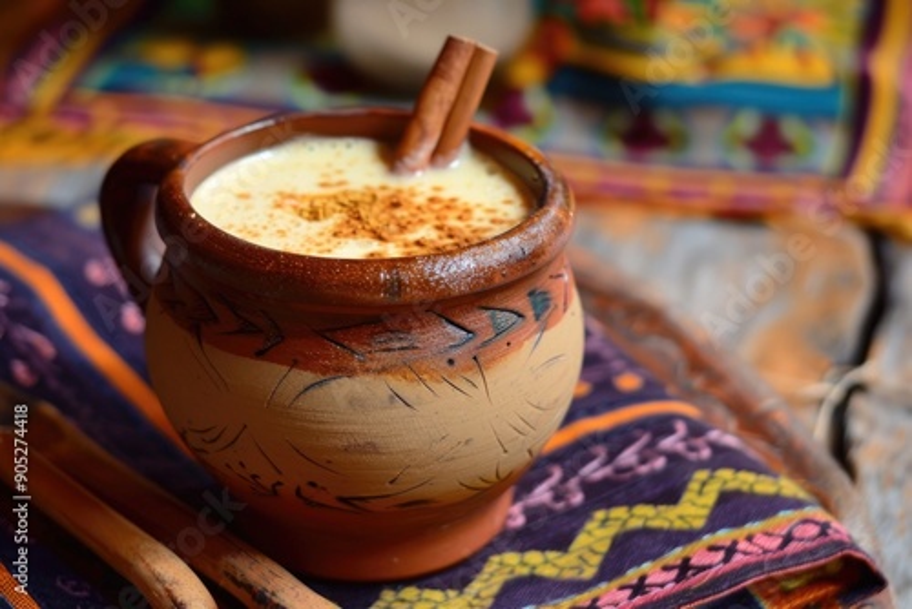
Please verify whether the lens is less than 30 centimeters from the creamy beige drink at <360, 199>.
no
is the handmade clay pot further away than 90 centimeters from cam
no
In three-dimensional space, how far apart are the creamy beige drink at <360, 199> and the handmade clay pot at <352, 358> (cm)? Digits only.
5.9
